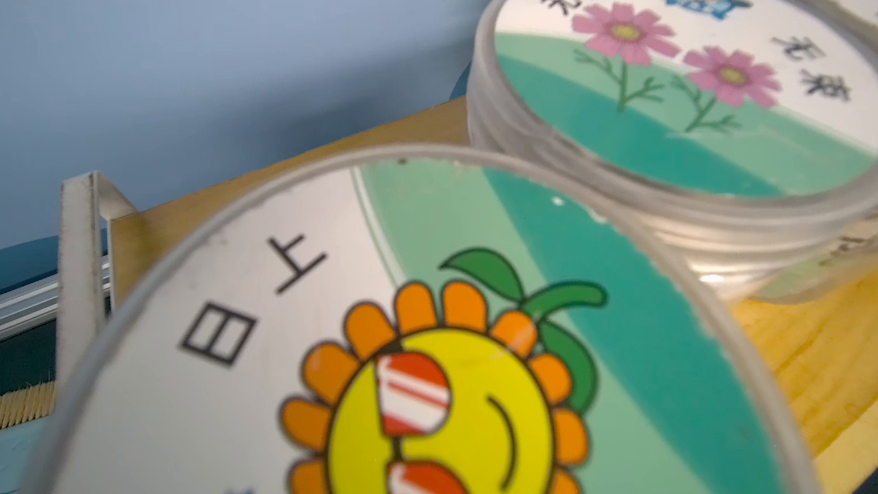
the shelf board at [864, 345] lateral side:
right
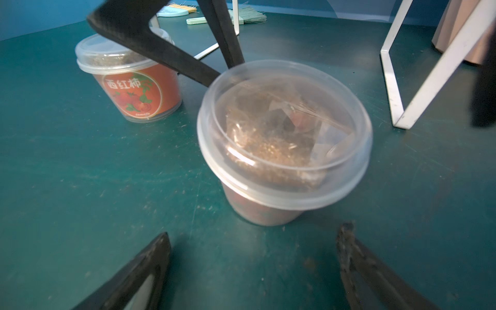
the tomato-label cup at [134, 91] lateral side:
left
